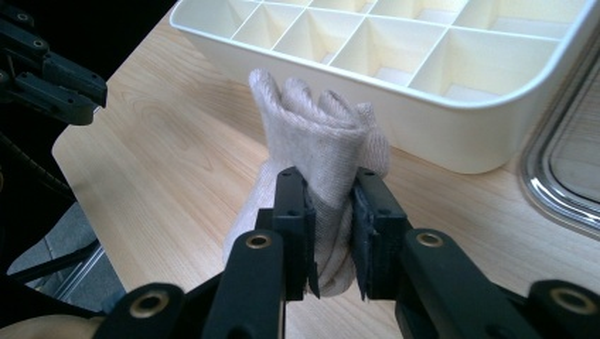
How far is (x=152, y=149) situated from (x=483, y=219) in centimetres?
31.4

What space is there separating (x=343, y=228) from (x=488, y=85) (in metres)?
0.16

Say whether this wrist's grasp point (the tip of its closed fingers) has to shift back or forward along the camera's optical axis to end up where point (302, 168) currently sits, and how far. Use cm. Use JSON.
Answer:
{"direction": "back", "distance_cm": 2.1}

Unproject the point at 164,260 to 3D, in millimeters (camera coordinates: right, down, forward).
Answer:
(-112, 76, 254)

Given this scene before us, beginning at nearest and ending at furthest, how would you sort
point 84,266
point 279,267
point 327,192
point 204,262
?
point 279,267
point 327,192
point 204,262
point 84,266

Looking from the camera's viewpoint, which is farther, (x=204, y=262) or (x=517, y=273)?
(x=204, y=262)

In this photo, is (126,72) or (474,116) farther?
(126,72)

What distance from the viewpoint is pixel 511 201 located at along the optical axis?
16.7 cm

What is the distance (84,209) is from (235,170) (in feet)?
0.66

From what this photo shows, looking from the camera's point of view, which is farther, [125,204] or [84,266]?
[84,266]

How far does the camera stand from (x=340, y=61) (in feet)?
0.68

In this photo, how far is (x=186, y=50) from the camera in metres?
0.40

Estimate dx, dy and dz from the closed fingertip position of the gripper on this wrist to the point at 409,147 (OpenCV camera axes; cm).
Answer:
(5.8, -2.0, 7.6)

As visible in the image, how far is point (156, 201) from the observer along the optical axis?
293 millimetres

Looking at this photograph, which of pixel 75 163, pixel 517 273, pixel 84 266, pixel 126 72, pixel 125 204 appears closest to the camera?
pixel 517 273

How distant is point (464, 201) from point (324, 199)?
12.7 cm

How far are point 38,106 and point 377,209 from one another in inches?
8.77

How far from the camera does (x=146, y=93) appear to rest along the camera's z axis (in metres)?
0.40

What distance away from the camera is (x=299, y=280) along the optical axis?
73mm

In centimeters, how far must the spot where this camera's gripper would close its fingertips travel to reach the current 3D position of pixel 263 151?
15.5

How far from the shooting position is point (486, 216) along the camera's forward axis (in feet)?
0.55

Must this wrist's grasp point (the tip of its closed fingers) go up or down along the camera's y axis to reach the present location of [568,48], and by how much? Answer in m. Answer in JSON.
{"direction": "up", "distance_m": 0.051}

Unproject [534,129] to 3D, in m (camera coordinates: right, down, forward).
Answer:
(0.135, -0.023, 0.176)

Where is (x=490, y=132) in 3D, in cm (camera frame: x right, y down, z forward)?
(8.3, -1.6, 13.4)

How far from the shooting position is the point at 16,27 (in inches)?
7.75

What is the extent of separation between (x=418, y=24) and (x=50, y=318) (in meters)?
0.38

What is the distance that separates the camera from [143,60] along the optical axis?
0.45m
